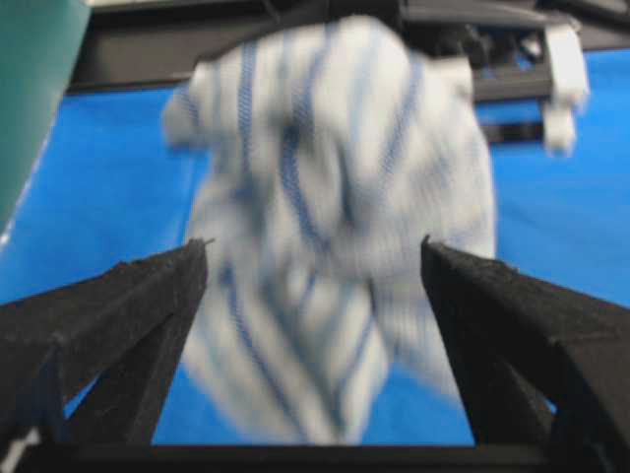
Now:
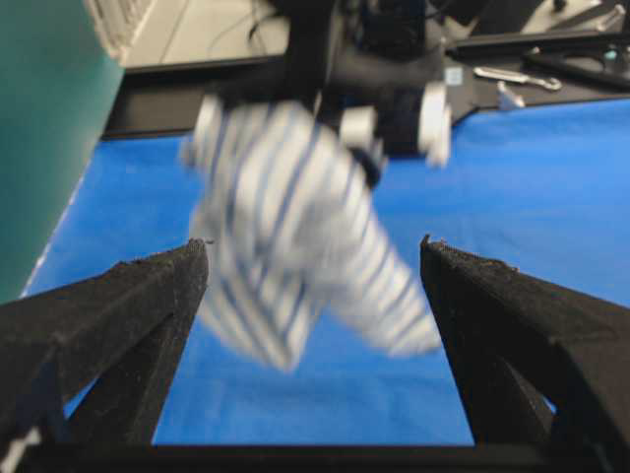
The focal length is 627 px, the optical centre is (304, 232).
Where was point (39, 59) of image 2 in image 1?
out of view
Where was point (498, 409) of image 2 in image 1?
on the gripper
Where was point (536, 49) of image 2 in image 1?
out of view
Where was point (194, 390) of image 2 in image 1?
[176, 396]
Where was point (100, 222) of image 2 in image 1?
[68, 192]
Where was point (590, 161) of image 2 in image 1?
[617, 120]
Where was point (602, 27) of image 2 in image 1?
out of view
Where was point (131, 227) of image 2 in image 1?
[102, 198]
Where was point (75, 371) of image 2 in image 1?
on the gripper
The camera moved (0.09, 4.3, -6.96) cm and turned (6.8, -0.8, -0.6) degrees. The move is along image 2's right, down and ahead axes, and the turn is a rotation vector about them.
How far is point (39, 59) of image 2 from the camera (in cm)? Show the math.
Same point in image 1: out of view, so can't triangulate
Depth ≈ 70.2 cm
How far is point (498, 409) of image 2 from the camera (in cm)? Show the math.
Same point in image 1: it moves with the camera, so can't triangulate
Depth ≈ 12.6 cm
